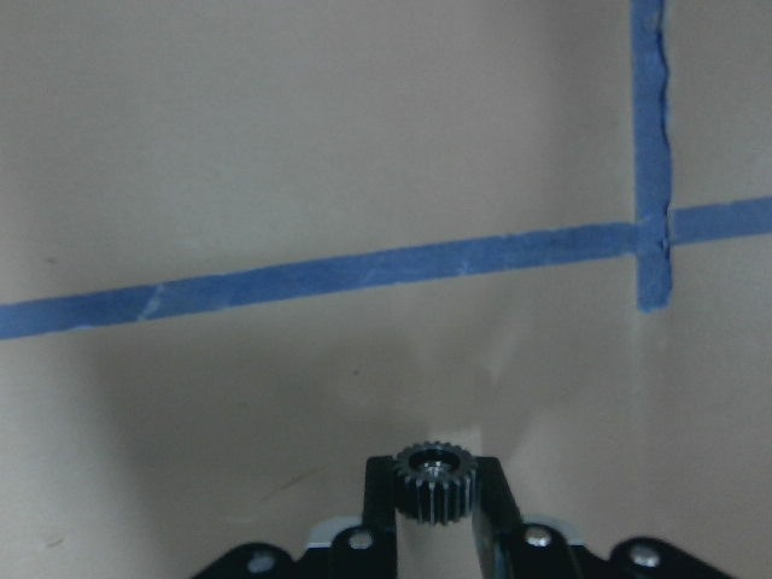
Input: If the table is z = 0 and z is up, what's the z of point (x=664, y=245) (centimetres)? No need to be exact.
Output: 0
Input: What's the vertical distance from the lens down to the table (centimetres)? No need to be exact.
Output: 15
